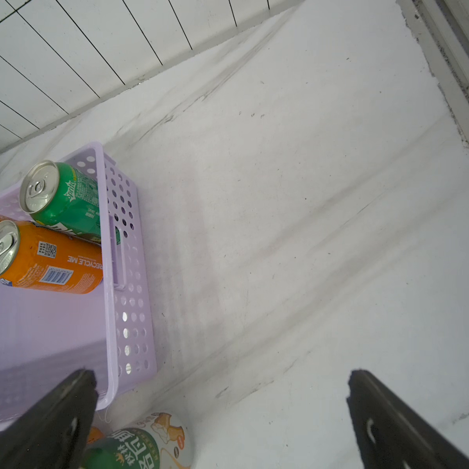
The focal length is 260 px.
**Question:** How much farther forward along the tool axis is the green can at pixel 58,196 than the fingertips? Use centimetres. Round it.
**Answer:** About 18 centimetres, forward only.

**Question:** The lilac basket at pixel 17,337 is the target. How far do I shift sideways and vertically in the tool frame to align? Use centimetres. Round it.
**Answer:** The alignment correction needed for the lilac basket at pixel 17,337 in the tool frame is 30 centimetres to the left and 20 centimetres down.

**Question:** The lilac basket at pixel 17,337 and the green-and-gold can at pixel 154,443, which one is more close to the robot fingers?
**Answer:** Nearer: the green-and-gold can

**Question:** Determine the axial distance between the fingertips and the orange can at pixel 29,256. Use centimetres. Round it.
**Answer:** 16 centimetres from the fingertips.

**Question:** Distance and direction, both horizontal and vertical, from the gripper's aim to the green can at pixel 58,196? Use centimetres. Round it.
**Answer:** Move 16 centimetres to the left and 0 centimetres up to align with the green can at pixel 58,196.

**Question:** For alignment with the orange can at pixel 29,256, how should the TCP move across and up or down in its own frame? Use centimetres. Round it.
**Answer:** To center the orange can at pixel 29,256 on the tool axis, the gripper moves 19 centimetres to the left and 5 centimetres down.

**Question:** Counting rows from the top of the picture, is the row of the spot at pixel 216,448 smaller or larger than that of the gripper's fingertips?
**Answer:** The row number is larger for the spot at pixel 216,448.

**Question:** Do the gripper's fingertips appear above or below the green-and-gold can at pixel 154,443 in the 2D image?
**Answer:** In the 2D image, the gripper's fingertips are above the green-and-gold can at pixel 154,443.

